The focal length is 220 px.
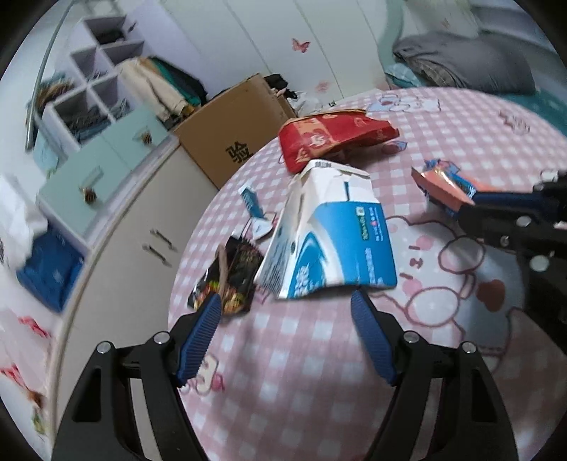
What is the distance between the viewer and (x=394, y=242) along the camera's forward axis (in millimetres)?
144

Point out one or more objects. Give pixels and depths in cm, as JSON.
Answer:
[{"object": "dark snack wrapper", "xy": [230, 280], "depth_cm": 16.8}, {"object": "red bag", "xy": [330, 137], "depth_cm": 19.7}, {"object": "small blue wrapper", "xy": [253, 205], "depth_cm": 24.5}]

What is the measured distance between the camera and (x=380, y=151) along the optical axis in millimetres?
216

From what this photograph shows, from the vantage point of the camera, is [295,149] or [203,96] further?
[203,96]

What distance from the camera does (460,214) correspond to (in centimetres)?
9.2

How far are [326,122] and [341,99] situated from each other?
144.8 centimetres

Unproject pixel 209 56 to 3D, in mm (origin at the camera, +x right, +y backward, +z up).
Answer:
(-520, -1050, 1241)

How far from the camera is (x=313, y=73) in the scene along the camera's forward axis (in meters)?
1.183

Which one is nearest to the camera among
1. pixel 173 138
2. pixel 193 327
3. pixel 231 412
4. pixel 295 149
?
pixel 193 327

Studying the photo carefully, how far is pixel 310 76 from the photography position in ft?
3.941

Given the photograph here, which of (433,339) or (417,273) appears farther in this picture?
(417,273)

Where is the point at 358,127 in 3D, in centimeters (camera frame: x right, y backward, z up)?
(7.6, -19.6, 11.3)

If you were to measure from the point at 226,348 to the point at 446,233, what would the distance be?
0.616 feet

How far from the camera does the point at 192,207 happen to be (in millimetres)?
894

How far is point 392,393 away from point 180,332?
0.111m

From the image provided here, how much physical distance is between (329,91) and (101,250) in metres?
1.588

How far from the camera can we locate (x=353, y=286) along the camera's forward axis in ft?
0.458

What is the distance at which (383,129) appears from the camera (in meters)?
0.185
